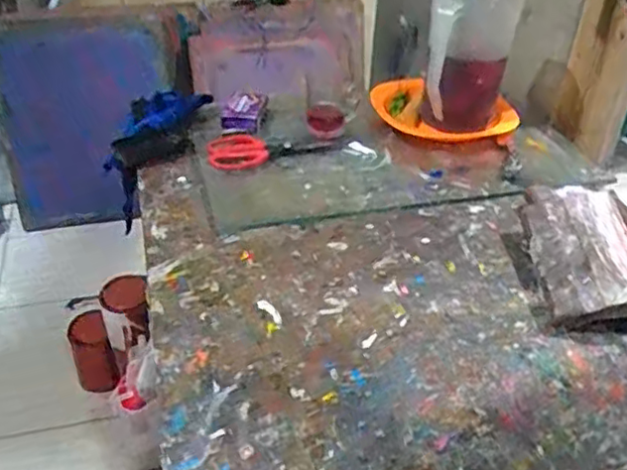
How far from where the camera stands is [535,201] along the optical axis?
81.4 centimetres

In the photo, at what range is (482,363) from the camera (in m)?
0.639

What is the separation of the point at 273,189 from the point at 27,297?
1120 mm

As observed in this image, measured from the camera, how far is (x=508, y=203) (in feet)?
2.891

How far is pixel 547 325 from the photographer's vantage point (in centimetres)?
68.2

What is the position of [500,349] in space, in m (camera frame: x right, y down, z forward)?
(0.192, 0.117, 0.656)

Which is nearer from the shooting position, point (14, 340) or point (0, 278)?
point (14, 340)

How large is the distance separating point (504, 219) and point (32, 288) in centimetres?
134.8

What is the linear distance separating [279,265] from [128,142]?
17.73 inches

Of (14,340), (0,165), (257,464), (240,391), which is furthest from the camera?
(0,165)

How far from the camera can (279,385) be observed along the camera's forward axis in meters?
0.602

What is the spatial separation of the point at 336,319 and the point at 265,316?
0.076 m

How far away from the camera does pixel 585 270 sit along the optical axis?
27.44 inches

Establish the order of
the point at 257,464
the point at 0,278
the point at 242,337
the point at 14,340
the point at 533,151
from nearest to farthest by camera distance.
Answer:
the point at 257,464 < the point at 242,337 < the point at 533,151 < the point at 14,340 < the point at 0,278

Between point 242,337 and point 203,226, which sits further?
point 203,226

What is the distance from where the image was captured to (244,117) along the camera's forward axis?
106.1 cm

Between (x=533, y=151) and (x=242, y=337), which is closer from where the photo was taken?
(x=242, y=337)

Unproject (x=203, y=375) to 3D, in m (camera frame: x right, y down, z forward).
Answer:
(-0.104, 0.133, 0.608)

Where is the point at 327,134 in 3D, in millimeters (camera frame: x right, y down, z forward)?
(23, -161, 1023)

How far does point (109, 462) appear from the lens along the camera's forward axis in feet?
4.162

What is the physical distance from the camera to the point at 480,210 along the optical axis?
867mm

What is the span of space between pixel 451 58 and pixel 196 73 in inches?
43.90

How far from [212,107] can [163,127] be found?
0.089 m
